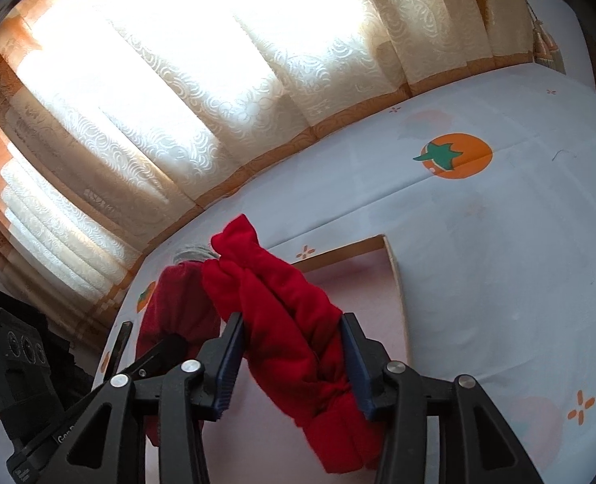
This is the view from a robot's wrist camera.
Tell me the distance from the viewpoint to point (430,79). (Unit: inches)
12.2
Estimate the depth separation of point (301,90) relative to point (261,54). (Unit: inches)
1.9
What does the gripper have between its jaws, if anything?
It has a bright red piece of cloth between its jaws.
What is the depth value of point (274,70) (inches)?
13.2
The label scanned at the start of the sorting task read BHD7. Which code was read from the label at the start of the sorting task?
The label's code was BHD7.
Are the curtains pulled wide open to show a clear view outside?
No, the curtains are drawn across the window.
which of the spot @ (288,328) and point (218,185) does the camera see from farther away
point (218,185)
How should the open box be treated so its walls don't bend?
Gently, without squeezing the sides.
